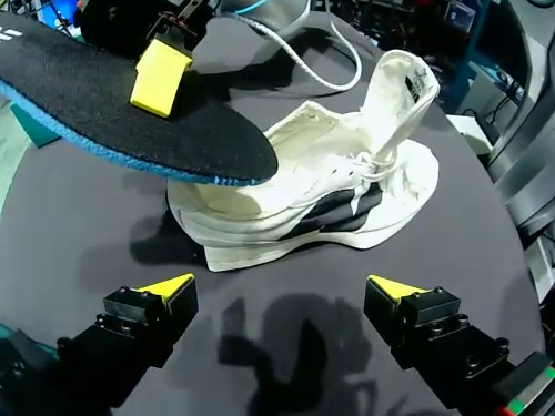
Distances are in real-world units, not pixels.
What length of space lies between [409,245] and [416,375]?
0.488 feet

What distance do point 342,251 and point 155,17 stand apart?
272mm

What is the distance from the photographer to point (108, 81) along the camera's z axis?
0.247ft

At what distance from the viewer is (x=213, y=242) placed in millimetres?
178

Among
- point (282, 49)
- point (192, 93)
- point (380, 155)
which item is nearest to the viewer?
point (192, 93)

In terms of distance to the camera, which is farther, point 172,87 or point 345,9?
point 345,9

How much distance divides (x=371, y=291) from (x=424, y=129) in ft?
1.18

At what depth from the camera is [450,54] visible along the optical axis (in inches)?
95.41

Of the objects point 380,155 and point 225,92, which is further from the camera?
point 225,92

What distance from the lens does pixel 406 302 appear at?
0.07 m

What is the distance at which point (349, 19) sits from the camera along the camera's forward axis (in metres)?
1.77

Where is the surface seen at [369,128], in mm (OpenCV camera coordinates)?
(78, -68, 183)

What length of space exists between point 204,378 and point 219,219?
15.4cm

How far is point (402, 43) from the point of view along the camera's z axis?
1.99 meters

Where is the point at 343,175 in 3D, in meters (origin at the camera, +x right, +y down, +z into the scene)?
(0.045, -0.022, 0.154)

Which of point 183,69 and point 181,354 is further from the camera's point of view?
point 181,354

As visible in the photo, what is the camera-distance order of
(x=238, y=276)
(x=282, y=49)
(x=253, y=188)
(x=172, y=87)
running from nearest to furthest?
(x=172, y=87) < (x=253, y=188) < (x=238, y=276) < (x=282, y=49)

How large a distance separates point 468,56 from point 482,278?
2.75m

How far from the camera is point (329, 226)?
0.20 metres

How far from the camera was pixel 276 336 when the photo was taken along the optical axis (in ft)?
0.63

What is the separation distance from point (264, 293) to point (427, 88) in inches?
8.39

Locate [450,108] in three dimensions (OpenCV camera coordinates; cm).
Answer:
(160.5, -92.0, 160.9)

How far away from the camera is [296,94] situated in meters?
0.36
